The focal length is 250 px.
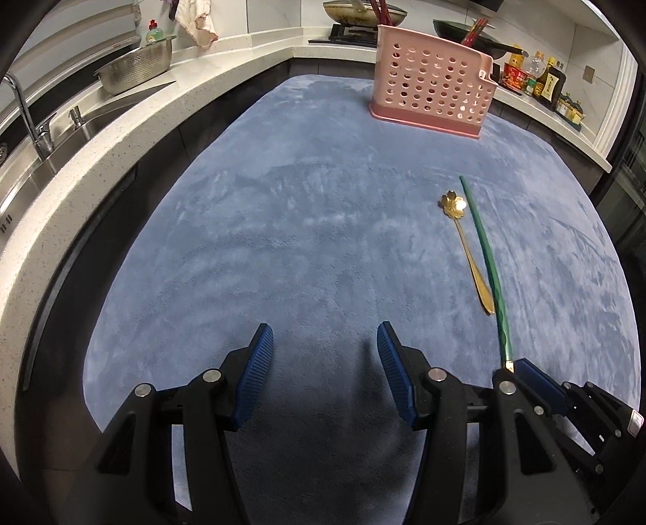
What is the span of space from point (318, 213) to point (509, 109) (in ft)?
2.649

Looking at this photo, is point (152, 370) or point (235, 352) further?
point (152, 370)

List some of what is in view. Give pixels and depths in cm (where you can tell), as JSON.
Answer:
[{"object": "tap", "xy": [24, 105]}, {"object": "metal colander", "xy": [133, 68]}, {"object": "chopstick", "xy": [484, 246], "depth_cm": 18.6}, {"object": "holder", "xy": [432, 89], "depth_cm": 25.7}, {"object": "white countertop", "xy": [120, 133]}]

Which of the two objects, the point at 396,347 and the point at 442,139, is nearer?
the point at 396,347

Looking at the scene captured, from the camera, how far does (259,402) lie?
125 millimetres

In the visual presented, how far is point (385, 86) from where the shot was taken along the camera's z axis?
26.8 cm

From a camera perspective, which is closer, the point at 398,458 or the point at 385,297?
the point at 398,458

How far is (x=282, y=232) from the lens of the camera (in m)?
0.191

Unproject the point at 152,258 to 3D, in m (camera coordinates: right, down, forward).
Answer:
(-0.148, -0.003, 0.176)

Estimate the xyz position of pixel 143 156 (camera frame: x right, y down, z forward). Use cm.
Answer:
(-21.8, -12.8, 22.2)

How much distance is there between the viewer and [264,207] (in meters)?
0.206

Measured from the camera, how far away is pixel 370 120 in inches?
12.08

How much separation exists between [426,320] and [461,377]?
0.047 meters

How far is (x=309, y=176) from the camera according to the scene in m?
0.229

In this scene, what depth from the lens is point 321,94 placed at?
36.2cm

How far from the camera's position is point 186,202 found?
21.2 cm

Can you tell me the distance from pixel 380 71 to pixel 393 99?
0.044m

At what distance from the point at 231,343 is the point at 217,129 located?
0.397 meters
